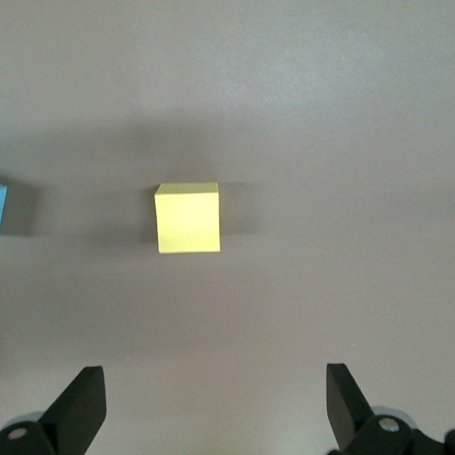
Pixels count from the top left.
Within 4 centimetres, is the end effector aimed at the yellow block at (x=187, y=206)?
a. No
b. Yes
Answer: a.
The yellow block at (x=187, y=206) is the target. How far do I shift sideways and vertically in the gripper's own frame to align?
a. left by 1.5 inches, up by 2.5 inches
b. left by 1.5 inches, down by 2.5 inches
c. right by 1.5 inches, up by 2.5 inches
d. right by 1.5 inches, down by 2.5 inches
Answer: a.
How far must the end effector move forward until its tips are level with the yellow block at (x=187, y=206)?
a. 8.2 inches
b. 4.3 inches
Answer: a.
